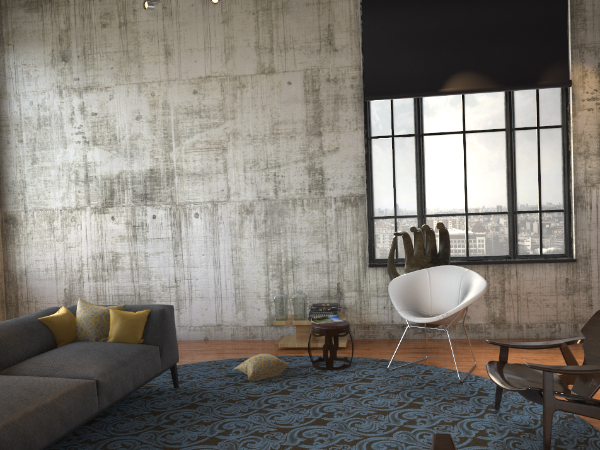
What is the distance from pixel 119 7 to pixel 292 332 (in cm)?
497

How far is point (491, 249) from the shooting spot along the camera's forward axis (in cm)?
706

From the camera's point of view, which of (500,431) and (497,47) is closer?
(500,431)

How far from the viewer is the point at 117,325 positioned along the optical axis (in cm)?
487

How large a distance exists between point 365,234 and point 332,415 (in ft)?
10.4

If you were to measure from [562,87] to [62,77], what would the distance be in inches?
259

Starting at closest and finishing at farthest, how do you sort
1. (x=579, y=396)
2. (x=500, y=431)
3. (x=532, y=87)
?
(x=579, y=396) → (x=500, y=431) → (x=532, y=87)

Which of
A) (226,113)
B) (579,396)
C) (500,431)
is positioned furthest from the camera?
(226,113)

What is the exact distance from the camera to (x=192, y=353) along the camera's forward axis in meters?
6.76

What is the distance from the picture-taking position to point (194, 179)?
7.52 metres

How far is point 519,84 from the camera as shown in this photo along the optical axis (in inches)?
266

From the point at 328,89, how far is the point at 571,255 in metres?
3.68

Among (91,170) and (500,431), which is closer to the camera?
(500,431)

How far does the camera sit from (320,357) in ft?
20.2

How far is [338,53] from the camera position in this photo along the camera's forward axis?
7.21 metres

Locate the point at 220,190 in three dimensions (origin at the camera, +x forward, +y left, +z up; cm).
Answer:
(747, 106, 47)

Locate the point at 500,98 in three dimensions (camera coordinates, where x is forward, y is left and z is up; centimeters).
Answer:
(702, -251, 158)

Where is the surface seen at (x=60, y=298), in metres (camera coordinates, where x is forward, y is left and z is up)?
(7.84, 3.37, -1.03)

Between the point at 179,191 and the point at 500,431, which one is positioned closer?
the point at 500,431

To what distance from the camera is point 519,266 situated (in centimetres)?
691

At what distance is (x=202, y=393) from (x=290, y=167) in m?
3.28

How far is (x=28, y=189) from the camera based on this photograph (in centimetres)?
789

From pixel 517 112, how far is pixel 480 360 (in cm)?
314
